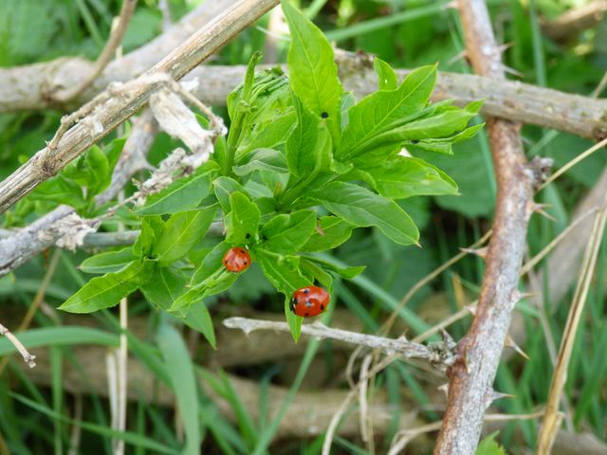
For this image, determine the depth of the bare stick at (340, 336). I need it in mm. Roughly is fine. About 243 millimetres.
For this image, determine the depth of the ladybug at (309, 301). I need it in mm. Roughly is fine. About 219 millimetres.
For this image, determine the depth of the surface at (251, 237). I need it in mm. Roughly is fine. About 207 millimetres.
For this image, determine the depth of the green leaf at (368, 210). I need it in mm. Roughly is fine. About 204 millimetres.
For this image, determine the depth of the surface at (285, 196). I need it in mm. Roughly is fine. About 212 millimetres.
For this image, determine the depth of the surface at (236, 121). I need it in mm. Roughly is fine. About 206 millimetres.
What's the distance from my viewpoint to the surface at (384, 110) in mm? Roughly is fine. Estimated at 199 millimetres.
If I drew a straight line from the surface at (251, 237) to the green leaf at (368, 210), how long would it be in mm? Roughly is fine. My estimate is 22 millimetres.
